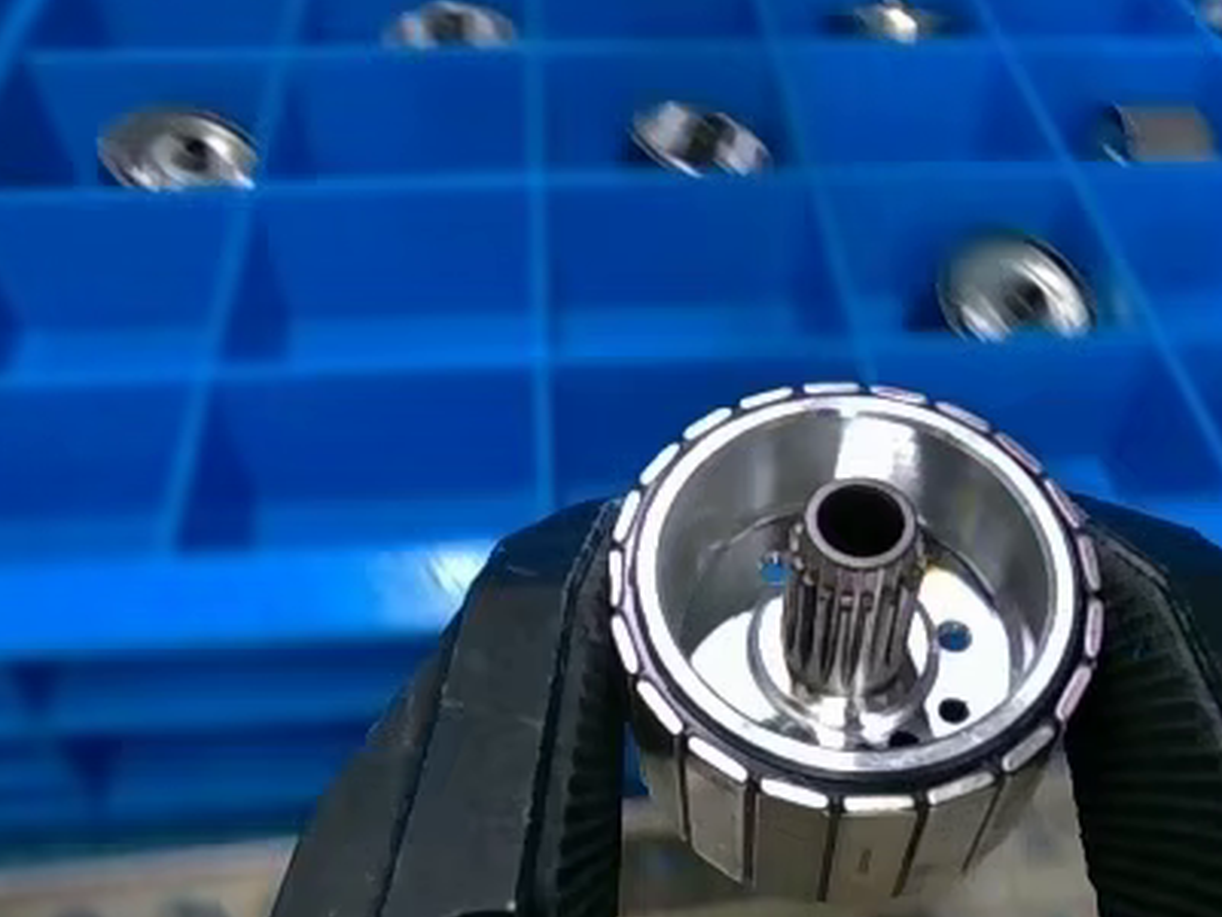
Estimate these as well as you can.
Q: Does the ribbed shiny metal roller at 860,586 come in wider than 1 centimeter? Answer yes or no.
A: Yes
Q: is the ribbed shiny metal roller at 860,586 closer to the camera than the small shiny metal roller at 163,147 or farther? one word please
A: Closer
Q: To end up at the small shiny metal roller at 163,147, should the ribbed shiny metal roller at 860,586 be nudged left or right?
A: Left
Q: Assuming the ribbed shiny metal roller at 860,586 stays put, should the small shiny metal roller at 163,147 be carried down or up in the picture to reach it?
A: Down
